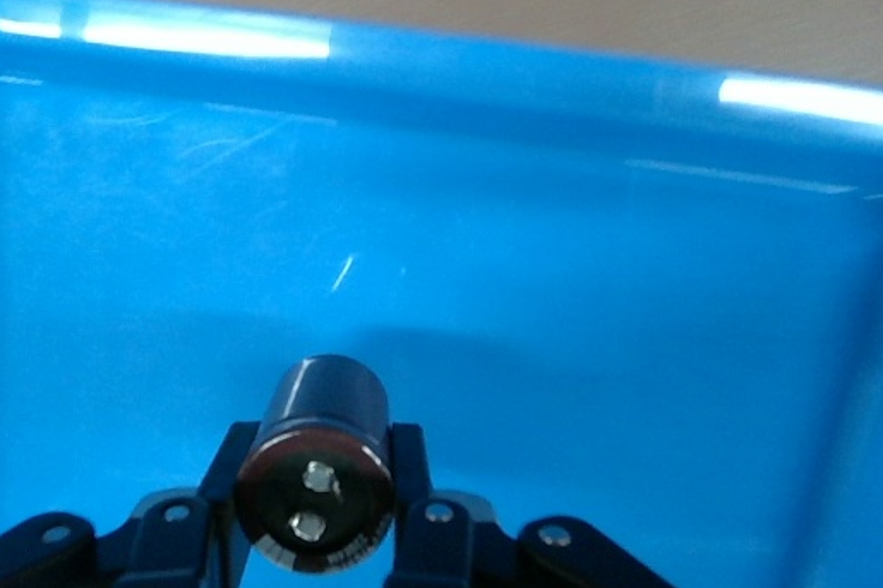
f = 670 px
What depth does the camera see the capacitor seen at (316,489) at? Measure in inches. About 4.9 in.
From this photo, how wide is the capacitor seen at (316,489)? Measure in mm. Something like 27 mm.
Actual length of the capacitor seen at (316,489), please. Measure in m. About 0.048 m.
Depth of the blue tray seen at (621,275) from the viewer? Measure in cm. About 19.0 cm.
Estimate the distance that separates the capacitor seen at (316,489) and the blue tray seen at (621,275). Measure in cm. The distance is about 11.1 cm.
